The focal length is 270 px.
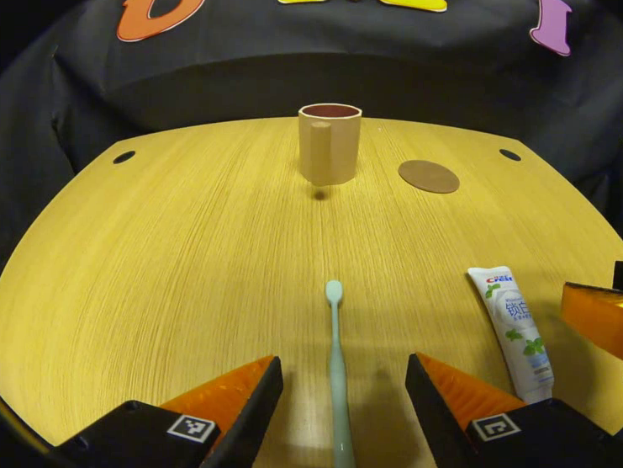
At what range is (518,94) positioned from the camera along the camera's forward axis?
42.2cm

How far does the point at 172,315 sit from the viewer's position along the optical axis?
0.610ft

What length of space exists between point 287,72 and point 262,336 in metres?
0.536

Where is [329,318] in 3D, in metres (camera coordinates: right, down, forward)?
(0.012, 0.069, 0.184)

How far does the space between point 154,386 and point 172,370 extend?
0.023m

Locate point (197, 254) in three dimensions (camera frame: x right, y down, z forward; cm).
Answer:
(-10.7, 2.0, 23.5)

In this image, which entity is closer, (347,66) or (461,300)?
(461,300)

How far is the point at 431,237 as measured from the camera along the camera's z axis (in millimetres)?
243

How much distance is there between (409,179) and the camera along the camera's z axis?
32.1 cm

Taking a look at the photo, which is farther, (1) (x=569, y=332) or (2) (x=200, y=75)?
(2) (x=200, y=75)

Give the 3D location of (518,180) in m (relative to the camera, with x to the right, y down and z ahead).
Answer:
(0.335, -0.111, 0.341)

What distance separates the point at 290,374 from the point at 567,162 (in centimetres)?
92.0

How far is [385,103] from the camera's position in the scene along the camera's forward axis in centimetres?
50.6

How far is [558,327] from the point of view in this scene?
0.151m

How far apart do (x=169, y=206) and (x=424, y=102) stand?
0.546m

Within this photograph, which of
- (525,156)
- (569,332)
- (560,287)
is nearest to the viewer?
(569,332)

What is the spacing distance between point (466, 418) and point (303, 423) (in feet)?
0.343

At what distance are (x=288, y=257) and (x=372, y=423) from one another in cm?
16.0

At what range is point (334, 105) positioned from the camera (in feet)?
1.008

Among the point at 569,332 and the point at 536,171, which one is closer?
the point at 569,332

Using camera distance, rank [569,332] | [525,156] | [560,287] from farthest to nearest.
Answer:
[525,156], [560,287], [569,332]

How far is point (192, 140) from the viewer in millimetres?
466

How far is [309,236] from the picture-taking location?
9.76 inches
